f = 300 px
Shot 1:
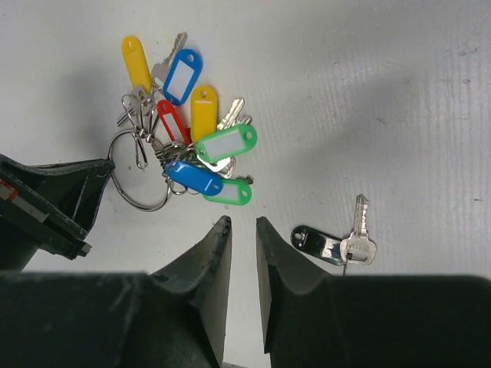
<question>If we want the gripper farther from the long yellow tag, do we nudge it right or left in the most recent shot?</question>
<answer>Right</answer>
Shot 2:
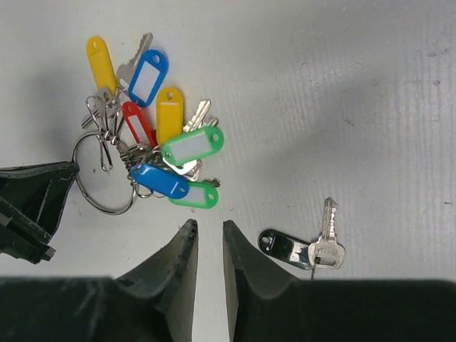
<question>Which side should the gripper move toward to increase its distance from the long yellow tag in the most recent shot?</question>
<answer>Right</answer>
